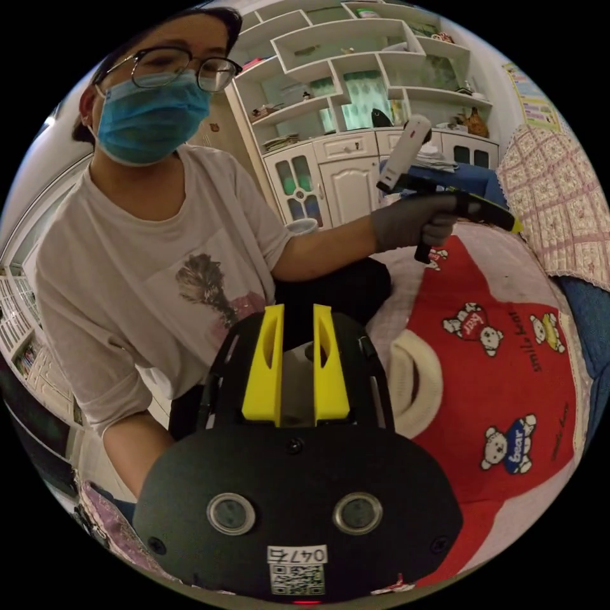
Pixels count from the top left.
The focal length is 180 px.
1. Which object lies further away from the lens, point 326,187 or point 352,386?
point 326,187
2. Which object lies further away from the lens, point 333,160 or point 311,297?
point 333,160
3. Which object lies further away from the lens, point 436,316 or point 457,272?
point 457,272
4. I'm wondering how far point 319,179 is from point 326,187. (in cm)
~10.2 centimetres
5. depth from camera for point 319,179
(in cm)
~146.4 centimetres
